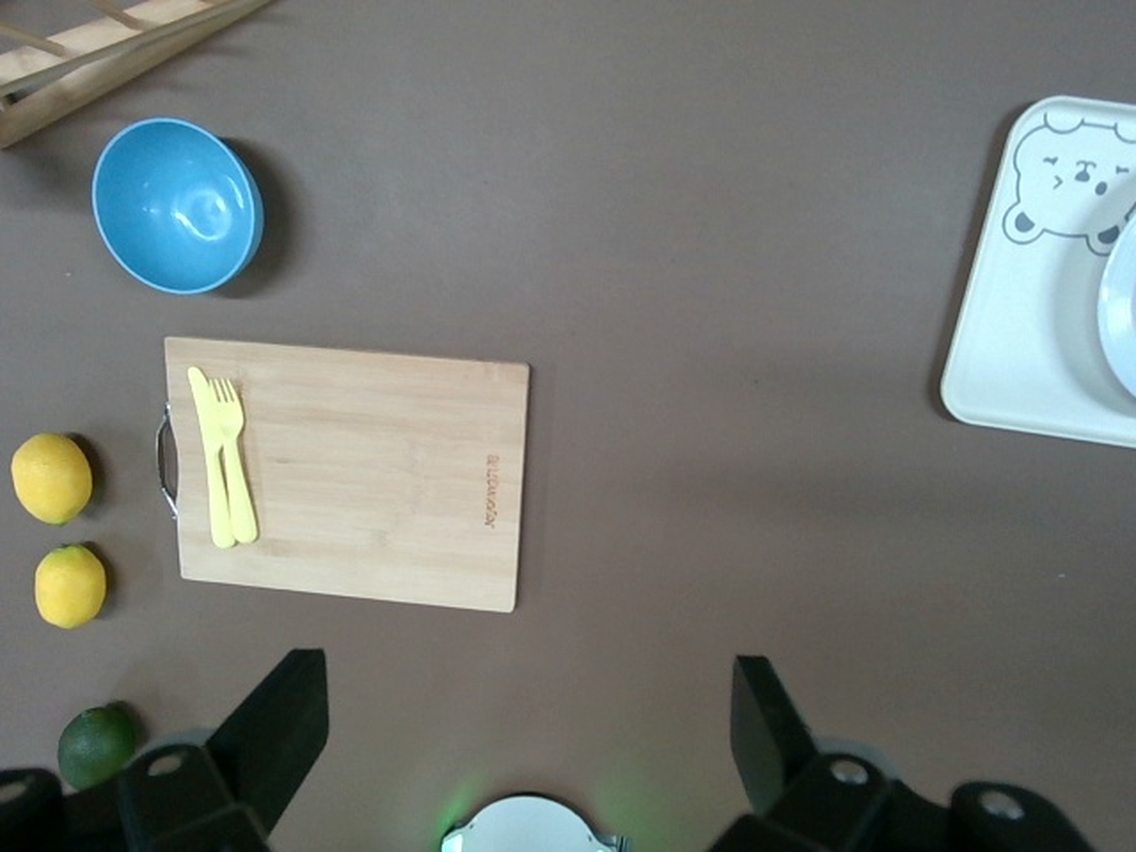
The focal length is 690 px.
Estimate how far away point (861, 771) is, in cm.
10.4
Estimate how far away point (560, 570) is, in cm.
65.8
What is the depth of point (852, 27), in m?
0.539
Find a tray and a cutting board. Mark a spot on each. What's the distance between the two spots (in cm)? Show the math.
Tray: at (1026, 368), depth ~ 59.0 cm
Cutting board: at (384, 460), depth ~ 63.0 cm
Offset across the image ~ 57.1 cm
Depth offset = 63.0 - 59.0 = 4.0 cm
Straight-line distance = sqrt(offset across the image**2 + depth offset**2) = sqrt(57.1**2 + 4.0**2) = 57.2 cm
